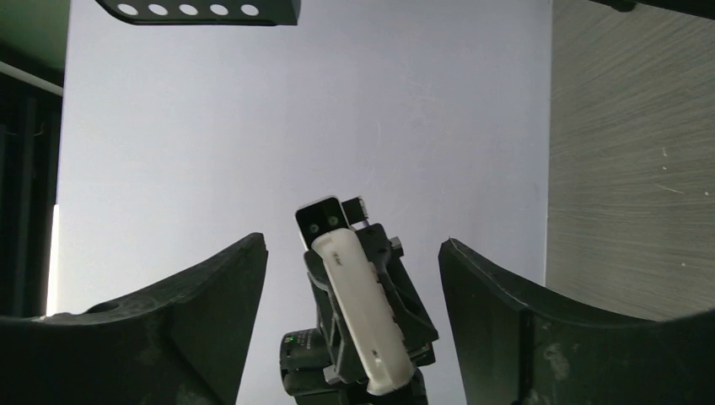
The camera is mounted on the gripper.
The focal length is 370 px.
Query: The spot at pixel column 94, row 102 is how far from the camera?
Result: 27.8 in
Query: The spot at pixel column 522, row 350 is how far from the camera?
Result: 3.0 in
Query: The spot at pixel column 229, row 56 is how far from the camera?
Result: 28.1 in
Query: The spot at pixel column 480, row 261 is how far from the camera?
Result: 4.4 in
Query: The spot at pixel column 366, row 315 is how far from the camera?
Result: 4.4 in
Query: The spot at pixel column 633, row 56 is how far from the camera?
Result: 17.1 in
